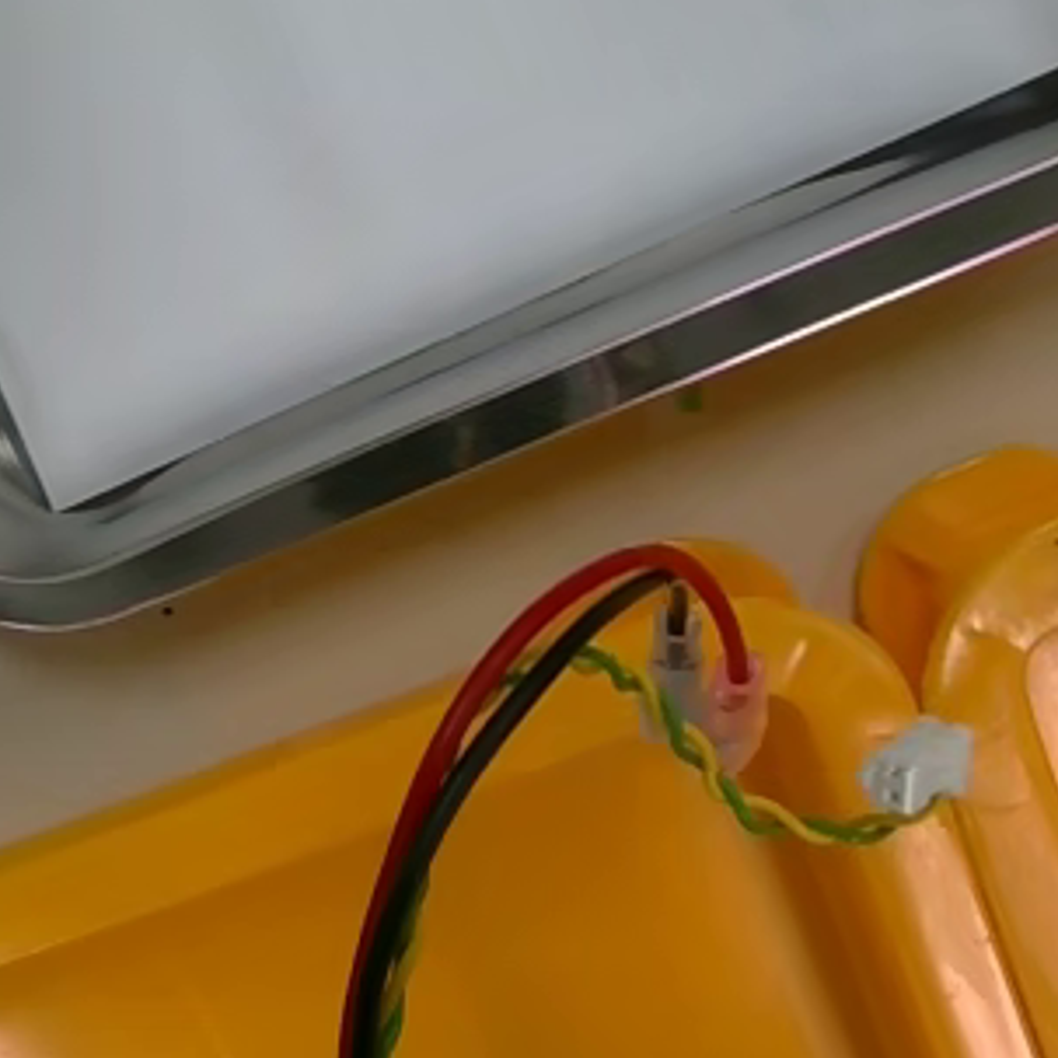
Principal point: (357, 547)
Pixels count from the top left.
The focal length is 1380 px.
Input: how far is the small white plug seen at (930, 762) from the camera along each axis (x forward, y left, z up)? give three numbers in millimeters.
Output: [195, -81, -31]
